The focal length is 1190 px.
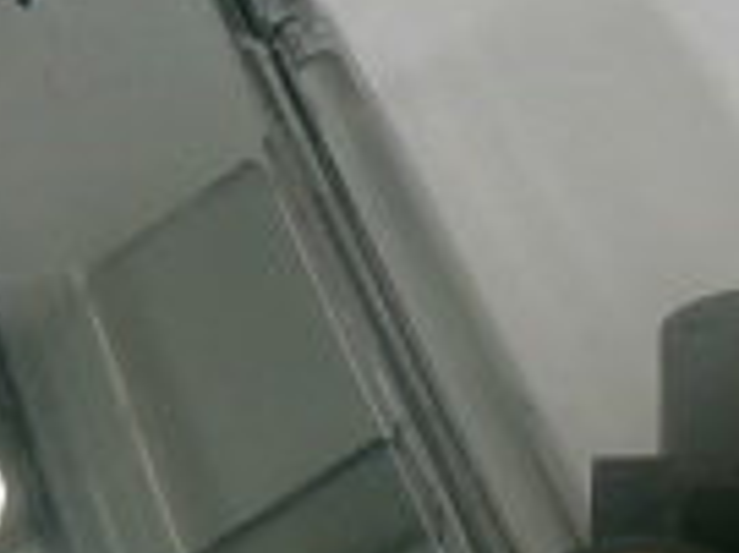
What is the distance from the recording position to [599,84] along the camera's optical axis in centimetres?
15.6

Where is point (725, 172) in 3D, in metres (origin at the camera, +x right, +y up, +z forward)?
(0.043, 0.013, 0.143)

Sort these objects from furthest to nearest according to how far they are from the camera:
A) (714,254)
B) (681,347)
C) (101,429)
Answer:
(101,429) → (714,254) → (681,347)

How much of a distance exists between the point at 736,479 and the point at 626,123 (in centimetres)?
8.0

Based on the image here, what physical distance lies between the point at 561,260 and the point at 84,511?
68mm

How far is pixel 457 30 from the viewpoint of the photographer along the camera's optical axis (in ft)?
0.56

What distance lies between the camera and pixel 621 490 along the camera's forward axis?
0.294 feet

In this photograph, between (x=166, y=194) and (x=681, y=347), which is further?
(x=166, y=194)

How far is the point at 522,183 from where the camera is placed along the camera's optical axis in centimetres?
15.6

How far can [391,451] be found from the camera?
5.39 inches

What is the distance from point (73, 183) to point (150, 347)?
0.89 inches

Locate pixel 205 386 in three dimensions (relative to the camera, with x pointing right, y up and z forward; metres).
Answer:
(-0.020, -0.014, 0.161)

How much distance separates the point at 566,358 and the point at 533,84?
0.04 metres

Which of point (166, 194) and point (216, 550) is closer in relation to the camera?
point (216, 550)

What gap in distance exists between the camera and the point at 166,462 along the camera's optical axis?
158 mm

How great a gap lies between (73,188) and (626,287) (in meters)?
0.07

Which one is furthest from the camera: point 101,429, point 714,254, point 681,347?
point 101,429

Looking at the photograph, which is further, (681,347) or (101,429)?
(101,429)

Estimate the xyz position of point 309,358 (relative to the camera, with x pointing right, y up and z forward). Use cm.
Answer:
(-0.7, -1.0, 15.3)

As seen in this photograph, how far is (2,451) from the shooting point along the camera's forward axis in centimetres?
17.0

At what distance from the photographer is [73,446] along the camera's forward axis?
168 mm

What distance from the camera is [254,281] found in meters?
0.16
